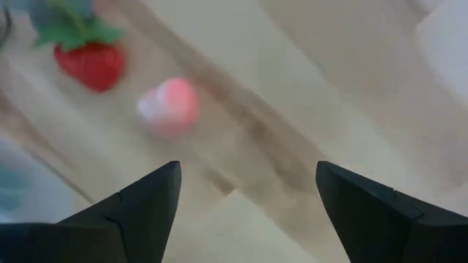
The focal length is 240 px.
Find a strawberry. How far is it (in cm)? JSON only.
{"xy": [92, 62], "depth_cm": 12.2}
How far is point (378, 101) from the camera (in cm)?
14.0
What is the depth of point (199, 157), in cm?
16.0
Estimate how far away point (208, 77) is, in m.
0.145
